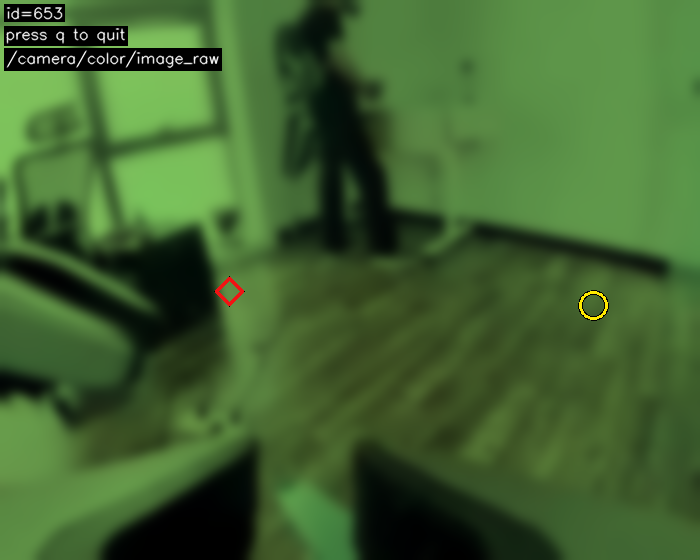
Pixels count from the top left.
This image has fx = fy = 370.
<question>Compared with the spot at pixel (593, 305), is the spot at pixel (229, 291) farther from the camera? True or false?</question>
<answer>True.</answer>
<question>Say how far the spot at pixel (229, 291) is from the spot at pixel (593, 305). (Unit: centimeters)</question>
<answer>Approx. 199 cm.</answer>
